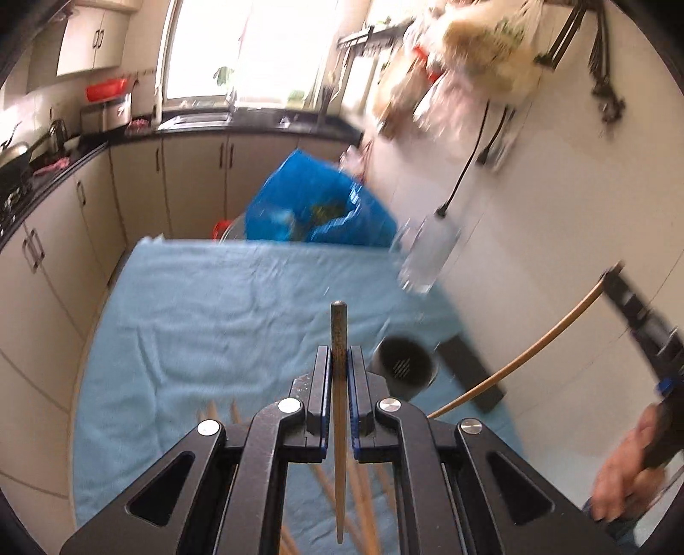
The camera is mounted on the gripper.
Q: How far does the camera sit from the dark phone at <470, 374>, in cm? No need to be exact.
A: 42 cm
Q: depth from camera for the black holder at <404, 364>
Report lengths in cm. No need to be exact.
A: 34 cm
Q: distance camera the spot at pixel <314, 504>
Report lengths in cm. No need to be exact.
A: 23 cm
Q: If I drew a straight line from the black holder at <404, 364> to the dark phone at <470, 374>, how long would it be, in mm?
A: 177 mm
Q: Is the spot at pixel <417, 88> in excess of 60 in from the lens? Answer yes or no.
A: No
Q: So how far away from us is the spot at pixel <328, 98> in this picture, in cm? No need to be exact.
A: 143 cm
